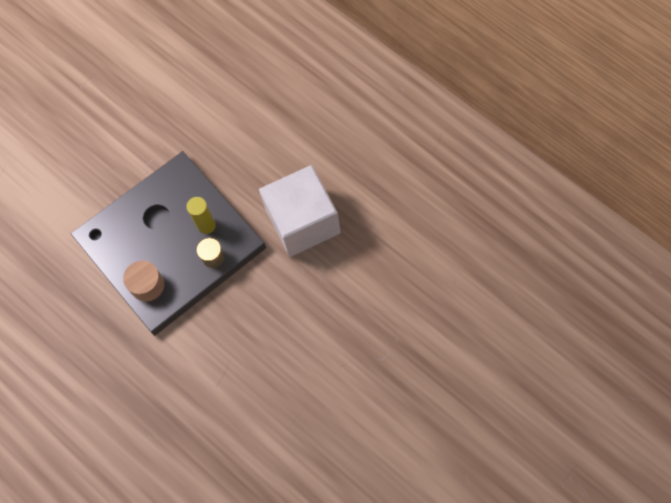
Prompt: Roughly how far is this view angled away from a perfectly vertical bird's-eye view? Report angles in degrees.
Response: Roughly 21 deg.

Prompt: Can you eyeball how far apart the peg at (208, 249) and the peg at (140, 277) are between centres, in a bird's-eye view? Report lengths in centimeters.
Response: Roughly 4.4 centimetres.

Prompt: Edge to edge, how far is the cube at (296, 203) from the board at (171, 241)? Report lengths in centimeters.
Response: Roughly 1.0 centimetres.

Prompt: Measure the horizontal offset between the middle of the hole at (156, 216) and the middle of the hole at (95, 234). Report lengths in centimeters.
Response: Roughly 4.0 centimetres.

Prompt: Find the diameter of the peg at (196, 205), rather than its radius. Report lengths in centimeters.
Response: Roughly 1.2 centimetres.

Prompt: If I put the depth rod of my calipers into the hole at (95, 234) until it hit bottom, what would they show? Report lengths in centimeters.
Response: Roughly 0.8 centimetres.

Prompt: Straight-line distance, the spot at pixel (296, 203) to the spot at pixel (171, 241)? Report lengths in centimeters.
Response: Roughly 8.6 centimetres.

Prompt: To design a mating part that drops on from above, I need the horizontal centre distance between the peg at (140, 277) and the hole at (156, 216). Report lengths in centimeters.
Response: Roughly 4.6 centimetres.

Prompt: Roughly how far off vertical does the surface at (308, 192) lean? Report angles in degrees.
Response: Roughly 90 deg.

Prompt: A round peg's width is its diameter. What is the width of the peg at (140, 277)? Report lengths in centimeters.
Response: Roughly 2.1 centimetres.

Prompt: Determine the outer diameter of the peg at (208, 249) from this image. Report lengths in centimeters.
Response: Roughly 1.4 centimetres.

